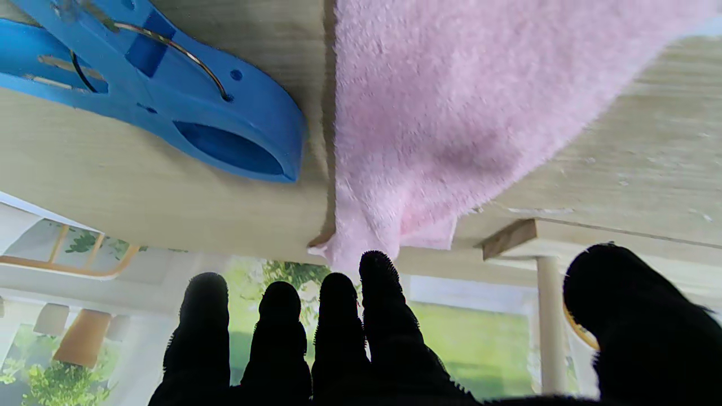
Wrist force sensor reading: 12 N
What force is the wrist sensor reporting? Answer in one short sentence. The wrist sensor is reporting 12 N.
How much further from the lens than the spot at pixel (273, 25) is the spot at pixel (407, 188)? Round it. Roughly 5 cm
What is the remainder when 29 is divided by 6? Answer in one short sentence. The remainder is 5.
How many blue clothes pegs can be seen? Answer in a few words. Just one peg
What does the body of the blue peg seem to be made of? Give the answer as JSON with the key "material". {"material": "plastic"}
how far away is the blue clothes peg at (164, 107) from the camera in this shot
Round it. Roughly 12 cm
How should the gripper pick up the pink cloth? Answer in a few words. Pinch a loose fold and lift
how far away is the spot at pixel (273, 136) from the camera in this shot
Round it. Roughly 13 cm
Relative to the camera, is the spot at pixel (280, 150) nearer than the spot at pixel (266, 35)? No
